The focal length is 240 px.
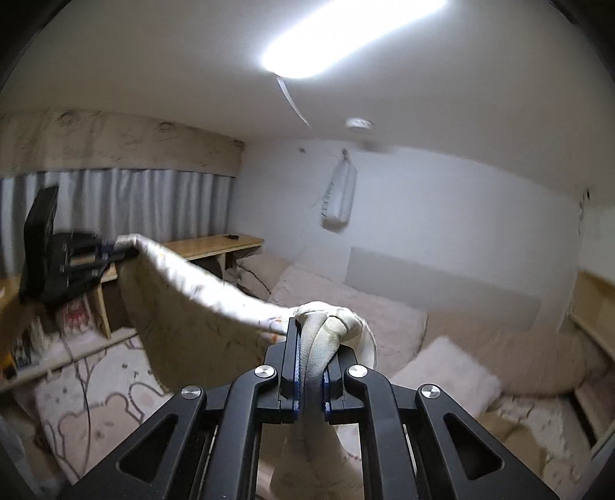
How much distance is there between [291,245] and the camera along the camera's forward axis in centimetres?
139.8

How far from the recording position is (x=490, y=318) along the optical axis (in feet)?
3.15

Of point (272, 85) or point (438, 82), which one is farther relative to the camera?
point (272, 85)

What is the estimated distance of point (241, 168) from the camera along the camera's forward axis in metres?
1.46

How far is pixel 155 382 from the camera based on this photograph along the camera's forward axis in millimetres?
600

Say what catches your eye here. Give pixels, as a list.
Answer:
- bed (100, 408)

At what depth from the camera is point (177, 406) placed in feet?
0.18

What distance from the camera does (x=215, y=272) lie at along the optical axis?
1178 mm

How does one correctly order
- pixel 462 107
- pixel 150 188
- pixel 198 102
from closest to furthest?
1. pixel 462 107
2. pixel 198 102
3. pixel 150 188

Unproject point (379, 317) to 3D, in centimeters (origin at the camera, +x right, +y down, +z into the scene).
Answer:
(28.5, 21.3, 92.6)

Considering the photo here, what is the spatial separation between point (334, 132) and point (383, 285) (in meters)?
0.81

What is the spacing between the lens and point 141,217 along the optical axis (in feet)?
3.14

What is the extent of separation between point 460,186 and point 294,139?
0.95 metres

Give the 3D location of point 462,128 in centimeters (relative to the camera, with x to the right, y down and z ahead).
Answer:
(53.7, -47.9, 60.4)

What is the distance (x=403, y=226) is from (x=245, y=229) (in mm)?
983

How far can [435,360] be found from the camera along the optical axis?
0.72 metres

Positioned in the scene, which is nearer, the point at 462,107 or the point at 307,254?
the point at 462,107

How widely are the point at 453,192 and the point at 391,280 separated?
1.834ft
